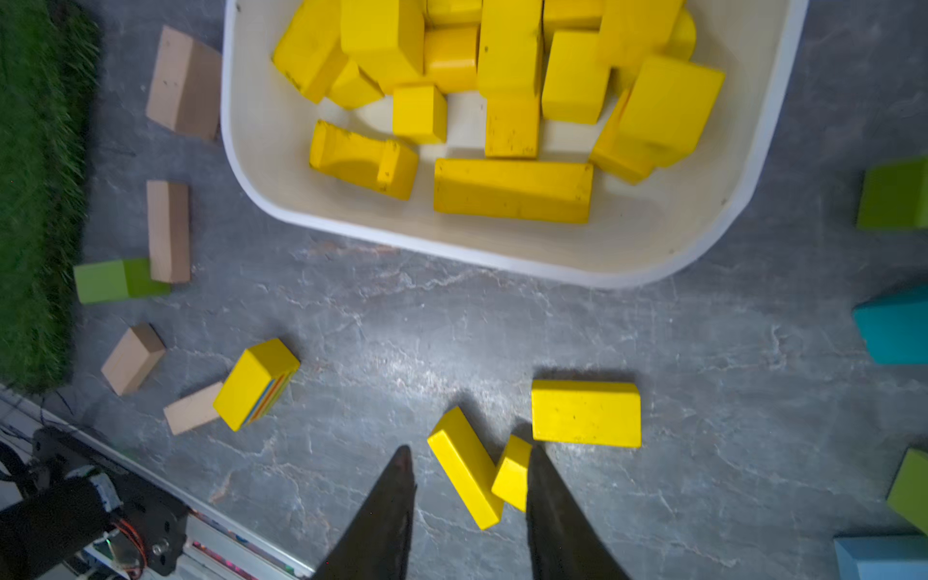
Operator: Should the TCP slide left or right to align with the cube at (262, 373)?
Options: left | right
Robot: left
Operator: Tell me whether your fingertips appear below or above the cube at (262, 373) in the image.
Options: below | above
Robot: below
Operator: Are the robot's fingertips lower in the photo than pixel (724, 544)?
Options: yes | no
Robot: no
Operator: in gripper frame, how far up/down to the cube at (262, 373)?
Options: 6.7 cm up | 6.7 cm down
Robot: 6.7 cm down
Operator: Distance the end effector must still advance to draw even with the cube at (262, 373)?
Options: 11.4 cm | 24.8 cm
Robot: 11.4 cm
